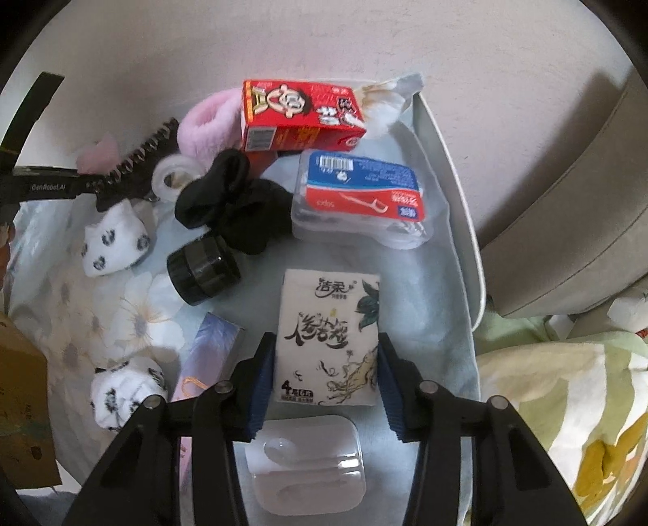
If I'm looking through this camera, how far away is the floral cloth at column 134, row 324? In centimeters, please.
12.5
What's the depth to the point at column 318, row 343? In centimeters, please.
10.2
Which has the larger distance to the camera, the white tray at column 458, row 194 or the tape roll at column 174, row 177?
tape roll
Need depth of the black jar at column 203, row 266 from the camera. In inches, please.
4.5
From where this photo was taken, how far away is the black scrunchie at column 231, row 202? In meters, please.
0.127
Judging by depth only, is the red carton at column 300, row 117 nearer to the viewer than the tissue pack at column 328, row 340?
No
